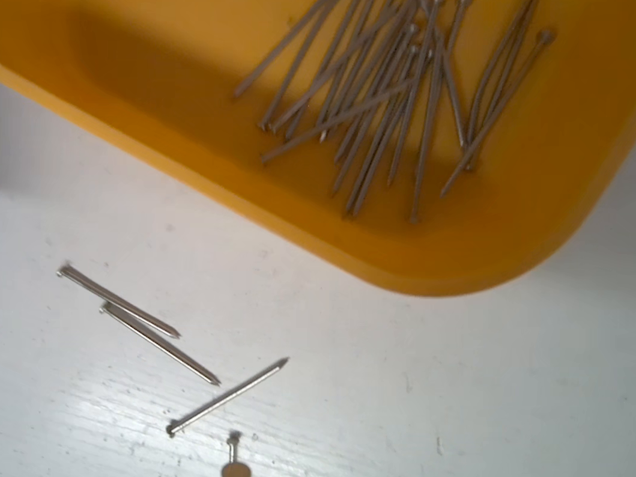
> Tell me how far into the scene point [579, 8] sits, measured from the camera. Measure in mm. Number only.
199
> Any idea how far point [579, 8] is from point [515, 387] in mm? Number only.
152
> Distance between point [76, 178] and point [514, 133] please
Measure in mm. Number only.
209
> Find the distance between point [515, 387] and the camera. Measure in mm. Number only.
206
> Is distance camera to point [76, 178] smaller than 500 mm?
Yes
